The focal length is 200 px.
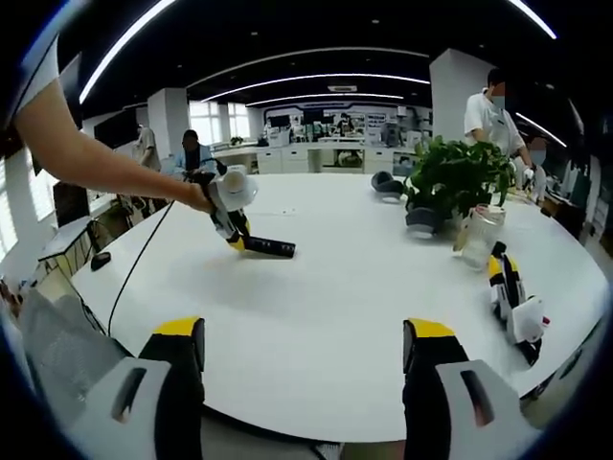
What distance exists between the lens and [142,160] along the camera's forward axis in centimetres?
166.9

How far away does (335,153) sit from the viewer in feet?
10.39

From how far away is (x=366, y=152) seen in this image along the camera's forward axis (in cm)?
213.5

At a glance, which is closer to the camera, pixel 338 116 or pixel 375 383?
pixel 375 383

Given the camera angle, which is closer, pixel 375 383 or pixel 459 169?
pixel 375 383

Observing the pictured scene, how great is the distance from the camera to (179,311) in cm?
30.3

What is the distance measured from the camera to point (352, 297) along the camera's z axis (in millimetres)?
328

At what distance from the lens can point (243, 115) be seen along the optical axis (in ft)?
13.88

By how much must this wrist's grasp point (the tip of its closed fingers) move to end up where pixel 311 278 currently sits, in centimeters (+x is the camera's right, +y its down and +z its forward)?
(0.1, 3.6, 25.3)

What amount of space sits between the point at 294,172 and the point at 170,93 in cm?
257.2

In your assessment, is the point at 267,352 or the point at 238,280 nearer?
the point at 267,352

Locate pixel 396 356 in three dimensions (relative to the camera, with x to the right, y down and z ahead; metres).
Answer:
(0.125, 0.173, 0.218)

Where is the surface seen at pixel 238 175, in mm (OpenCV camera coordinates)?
(-110, -90, 312)

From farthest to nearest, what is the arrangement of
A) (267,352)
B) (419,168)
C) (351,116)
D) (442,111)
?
1. (351,116)
2. (442,111)
3. (419,168)
4. (267,352)

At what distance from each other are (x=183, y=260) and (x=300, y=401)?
16.97 inches

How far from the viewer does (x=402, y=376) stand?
0.621 ft

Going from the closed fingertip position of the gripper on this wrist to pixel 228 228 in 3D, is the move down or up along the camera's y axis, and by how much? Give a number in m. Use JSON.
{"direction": "up", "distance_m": 0.060}

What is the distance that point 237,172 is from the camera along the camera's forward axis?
1.021 ft

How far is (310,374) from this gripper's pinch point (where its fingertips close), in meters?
0.15

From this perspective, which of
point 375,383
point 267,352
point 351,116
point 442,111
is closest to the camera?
point 375,383

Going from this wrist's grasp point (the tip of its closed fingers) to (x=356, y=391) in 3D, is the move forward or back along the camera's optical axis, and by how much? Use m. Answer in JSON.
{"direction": "forward", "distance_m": 0.056}

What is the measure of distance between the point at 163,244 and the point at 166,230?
11.6 cm

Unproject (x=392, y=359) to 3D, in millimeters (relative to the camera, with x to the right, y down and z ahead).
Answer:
(118, 175, 215)

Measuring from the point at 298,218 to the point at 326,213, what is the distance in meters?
0.09

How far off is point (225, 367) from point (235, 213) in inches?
12.55

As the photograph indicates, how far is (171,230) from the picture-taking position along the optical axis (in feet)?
2.00

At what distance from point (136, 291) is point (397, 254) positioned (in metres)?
0.62
